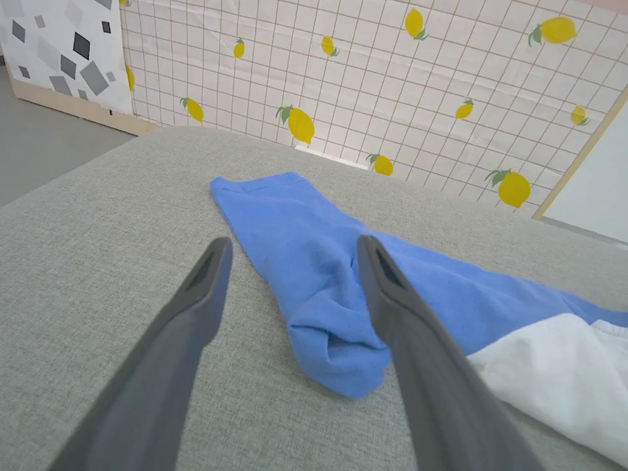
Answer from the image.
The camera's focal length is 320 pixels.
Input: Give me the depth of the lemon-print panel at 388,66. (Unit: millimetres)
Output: I'd estimate 778 mm.
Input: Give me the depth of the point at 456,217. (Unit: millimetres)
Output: I'd estimate 362 mm.
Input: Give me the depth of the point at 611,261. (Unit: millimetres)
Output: I'd estimate 369 mm.
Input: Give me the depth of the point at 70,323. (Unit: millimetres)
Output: I'd estimate 180 mm.
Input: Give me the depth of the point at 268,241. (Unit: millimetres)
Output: I'd estimate 256 mm.
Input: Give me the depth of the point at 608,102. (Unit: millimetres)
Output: I'd estimate 725 mm.
